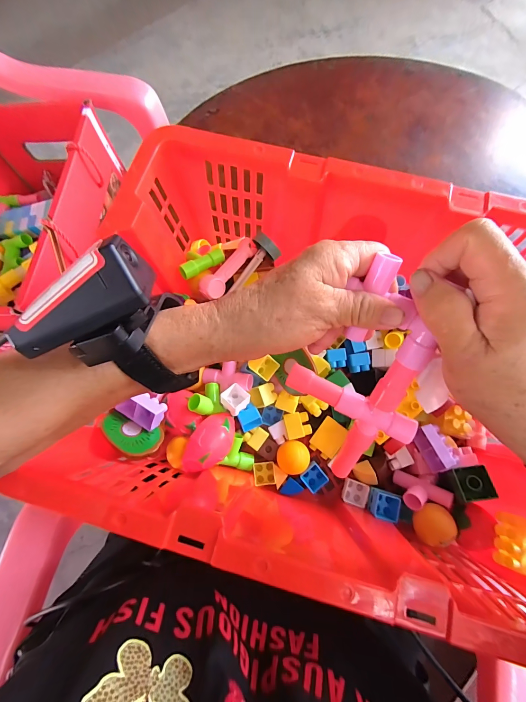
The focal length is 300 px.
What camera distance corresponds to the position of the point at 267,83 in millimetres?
549

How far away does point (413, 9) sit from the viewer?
4.339ft

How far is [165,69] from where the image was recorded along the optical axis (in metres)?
1.295

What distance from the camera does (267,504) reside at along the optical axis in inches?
13.06

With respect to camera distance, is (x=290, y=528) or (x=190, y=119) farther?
(x=190, y=119)

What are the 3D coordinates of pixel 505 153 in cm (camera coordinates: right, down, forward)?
(41.5, -33.7, 51.7)

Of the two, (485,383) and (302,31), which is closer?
(485,383)

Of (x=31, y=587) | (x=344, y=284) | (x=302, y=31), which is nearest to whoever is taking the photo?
(x=344, y=284)

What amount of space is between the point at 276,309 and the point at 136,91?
57.0 centimetres

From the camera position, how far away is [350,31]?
1310mm

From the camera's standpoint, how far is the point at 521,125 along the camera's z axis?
20.83 inches

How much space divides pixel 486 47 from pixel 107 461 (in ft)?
6.616

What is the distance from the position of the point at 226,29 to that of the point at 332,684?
1.981m

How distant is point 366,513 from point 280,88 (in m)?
0.686

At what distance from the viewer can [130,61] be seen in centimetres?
132.4

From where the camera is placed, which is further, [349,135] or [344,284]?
[349,135]

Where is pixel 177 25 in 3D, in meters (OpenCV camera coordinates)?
(-0.383, -1.455, 1.355)

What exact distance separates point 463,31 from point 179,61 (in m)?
1.225

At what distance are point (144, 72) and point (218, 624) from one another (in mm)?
1830

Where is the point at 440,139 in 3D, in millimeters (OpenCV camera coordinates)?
(299, -357, 511)

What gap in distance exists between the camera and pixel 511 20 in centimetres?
129.3

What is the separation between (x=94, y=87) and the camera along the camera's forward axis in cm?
48.1

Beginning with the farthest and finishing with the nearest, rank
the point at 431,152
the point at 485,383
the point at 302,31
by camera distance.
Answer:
the point at 302,31 → the point at 431,152 → the point at 485,383
